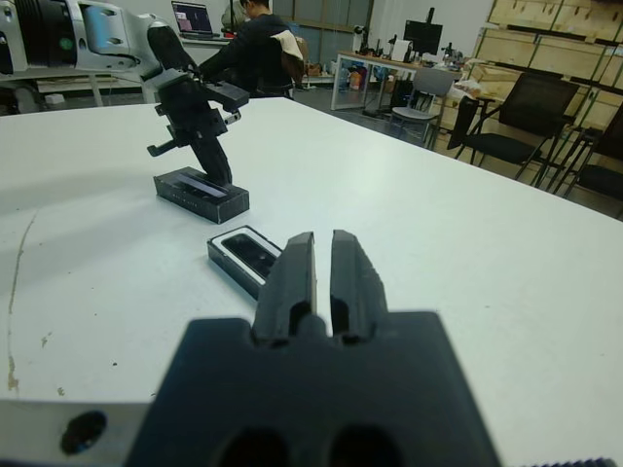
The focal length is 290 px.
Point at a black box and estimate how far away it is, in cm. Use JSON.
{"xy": [185, 187], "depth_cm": 36.3}
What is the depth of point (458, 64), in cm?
345.7
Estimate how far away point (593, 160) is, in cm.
212.6
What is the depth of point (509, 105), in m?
2.428
